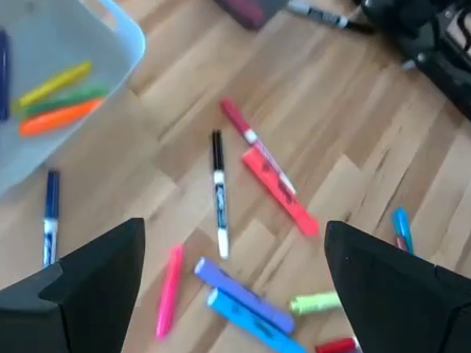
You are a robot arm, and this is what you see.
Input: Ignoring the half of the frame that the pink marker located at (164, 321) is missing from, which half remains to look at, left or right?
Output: left
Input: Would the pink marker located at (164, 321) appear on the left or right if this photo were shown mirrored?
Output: right
